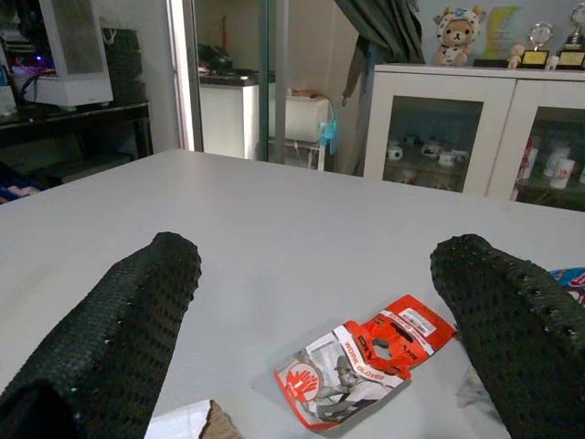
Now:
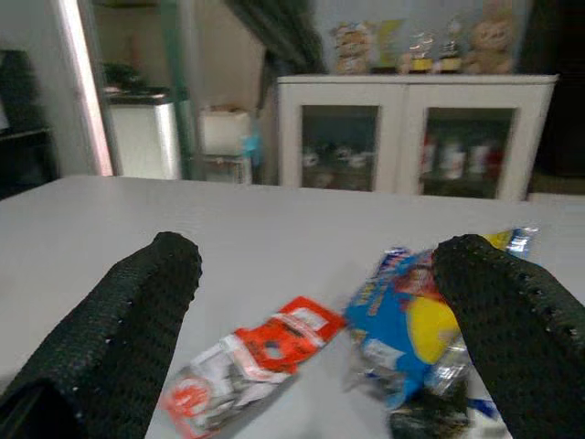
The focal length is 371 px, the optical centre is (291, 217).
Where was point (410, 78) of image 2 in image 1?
[519, 72]
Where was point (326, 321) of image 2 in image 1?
[435, 327]
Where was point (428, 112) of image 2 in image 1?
[536, 112]
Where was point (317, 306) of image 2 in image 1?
[426, 310]
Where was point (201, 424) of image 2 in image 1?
[313, 411]
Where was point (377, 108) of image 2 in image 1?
[477, 104]
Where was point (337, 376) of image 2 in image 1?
[451, 388]
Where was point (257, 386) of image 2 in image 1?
[367, 384]
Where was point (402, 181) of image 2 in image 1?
[495, 185]
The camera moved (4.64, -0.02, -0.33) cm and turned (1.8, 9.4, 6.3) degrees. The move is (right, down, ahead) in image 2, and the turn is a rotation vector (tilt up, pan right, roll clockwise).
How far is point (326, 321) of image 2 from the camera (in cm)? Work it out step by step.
In image 1: (435, 327)
Lens distortion: small
With the camera's turn undone = (435, 327) rotated by (-1.8, -9.4, -6.3) degrees = (381, 321)
Disparity in x = 381 − 326 = 55 px
Pixels from centre = 381 − 291 = 90 px
Depth = (focal length × move right − pixels from centre × move ahead) ÷ disparity = (371 × 4.64 − 90 × (-0.33)) ÷ 55 = (1721.44 − (-29.7)) ÷ 55 = 1751.14 ÷ 55 = 31.8 cm
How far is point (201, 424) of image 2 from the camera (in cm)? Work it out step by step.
In image 1: (313, 411)
Lens distortion: small
With the camera's turn undone = (313, 411) rotated by (-1.8, -9.4, -6.3) degrees = (274, 426)
Disparity in x = 274 − 201 = 73 px
Pixels from centre = 274 − 291 = -17 px
Depth = (focal length × move right − pixels from centre × move ahead) ÷ disparity = (371 × 4.64 − (-17) × (-0.33)) ÷ 73 = (1721.44 − 5.61) ÷ 73 = 1715.83 ÷ 73 = 23.5 cm
